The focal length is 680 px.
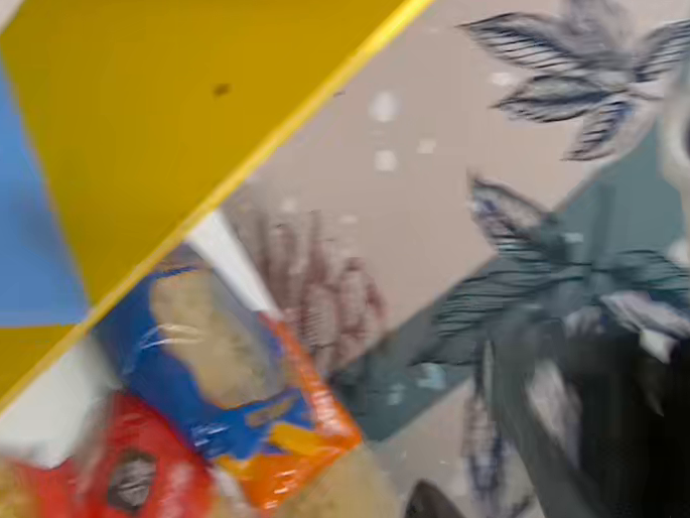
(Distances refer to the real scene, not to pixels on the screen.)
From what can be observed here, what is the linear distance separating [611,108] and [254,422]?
0.474 metres

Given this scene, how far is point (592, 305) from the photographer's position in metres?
0.780

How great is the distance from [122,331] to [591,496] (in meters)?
0.396

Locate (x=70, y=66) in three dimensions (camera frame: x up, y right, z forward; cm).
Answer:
(10.5, -16.2, 37.0)

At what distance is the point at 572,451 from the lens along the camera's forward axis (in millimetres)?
231

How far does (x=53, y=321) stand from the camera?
335mm

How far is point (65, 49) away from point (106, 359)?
267 mm

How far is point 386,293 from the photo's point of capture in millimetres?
867

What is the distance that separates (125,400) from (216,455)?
7.9 centimetres

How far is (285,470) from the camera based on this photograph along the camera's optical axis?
1.985 feet

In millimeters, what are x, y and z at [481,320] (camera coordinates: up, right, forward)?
(-55, 138, 826)

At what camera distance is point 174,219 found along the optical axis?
0.330m

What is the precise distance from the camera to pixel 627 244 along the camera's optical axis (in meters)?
0.762

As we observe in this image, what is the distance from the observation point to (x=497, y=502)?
0.833 metres

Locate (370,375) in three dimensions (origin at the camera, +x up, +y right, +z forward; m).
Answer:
(-0.123, 0.020, 0.881)

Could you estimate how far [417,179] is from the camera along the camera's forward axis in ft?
2.755

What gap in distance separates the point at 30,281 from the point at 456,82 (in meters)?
0.599
